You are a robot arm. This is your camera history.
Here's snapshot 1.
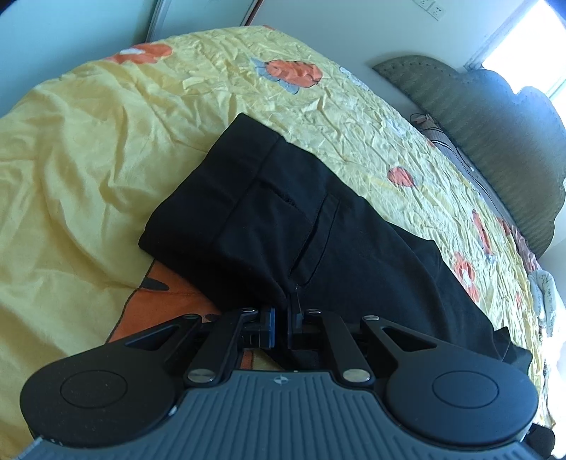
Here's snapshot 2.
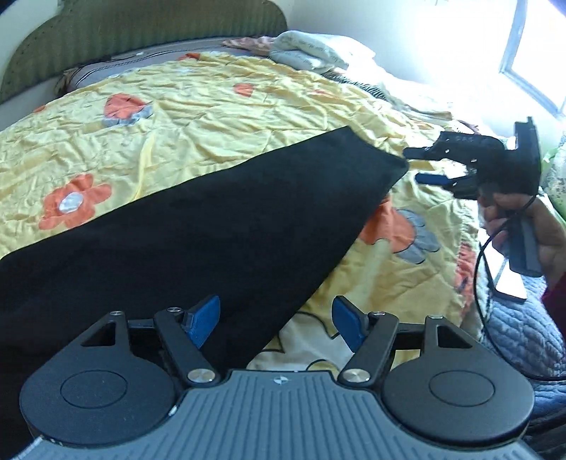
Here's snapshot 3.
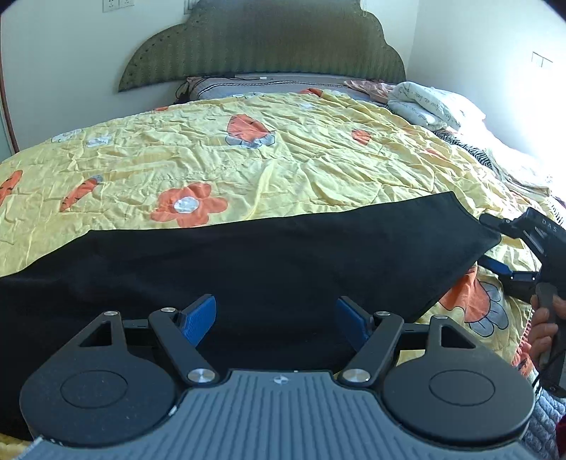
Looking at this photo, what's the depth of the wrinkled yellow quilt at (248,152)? 17.6 inches.
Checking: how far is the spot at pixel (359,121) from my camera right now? 25.4 inches.
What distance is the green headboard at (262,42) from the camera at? 48.6 inches.
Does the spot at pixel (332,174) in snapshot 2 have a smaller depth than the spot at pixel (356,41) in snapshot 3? Yes.
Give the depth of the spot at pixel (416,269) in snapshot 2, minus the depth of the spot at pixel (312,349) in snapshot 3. 1.9 inches.
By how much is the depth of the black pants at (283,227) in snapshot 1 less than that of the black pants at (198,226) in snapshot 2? 2.2 inches.
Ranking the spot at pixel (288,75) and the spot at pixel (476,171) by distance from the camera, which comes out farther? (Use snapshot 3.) The spot at pixel (288,75).
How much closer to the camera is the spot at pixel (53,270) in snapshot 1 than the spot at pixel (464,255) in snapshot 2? 6.5 inches.
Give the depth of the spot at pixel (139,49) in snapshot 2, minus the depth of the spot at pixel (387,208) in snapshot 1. 28.2 inches.
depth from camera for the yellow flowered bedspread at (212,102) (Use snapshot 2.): 17.4 inches.
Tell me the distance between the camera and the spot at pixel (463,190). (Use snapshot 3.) 16.6 inches.
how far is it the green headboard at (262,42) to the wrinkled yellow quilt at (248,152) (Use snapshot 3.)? 49.8 inches.
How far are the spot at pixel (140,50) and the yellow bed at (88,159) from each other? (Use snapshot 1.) 8.4 inches.
